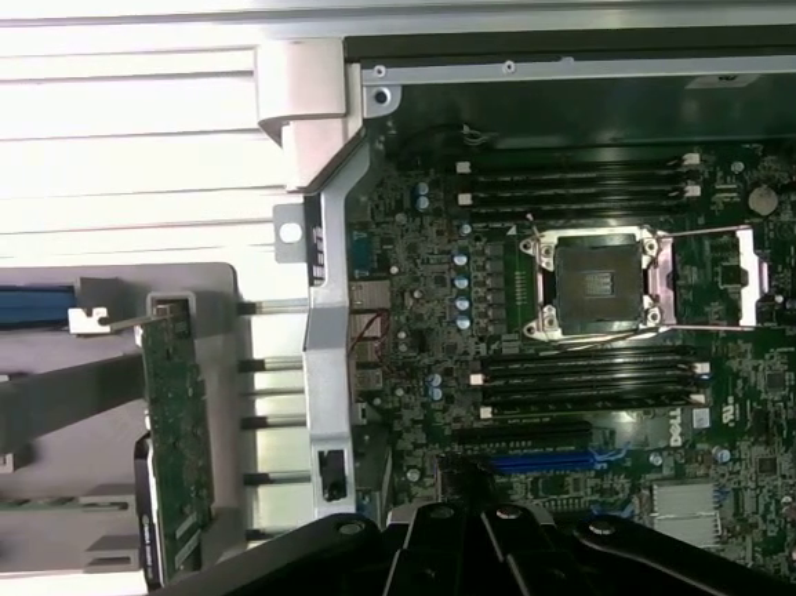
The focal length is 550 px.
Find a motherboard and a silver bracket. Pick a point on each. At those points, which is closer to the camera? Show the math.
Motherboard: pixel (577, 319), depth ≈ 36.0 cm
Silver bracket: pixel (308, 87), depth ≈ 20.5 cm
Compare the depths: 20.5 < 36.0
Closer: silver bracket
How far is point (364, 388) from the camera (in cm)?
34.1
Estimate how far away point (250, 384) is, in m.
0.377
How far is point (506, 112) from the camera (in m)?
0.265
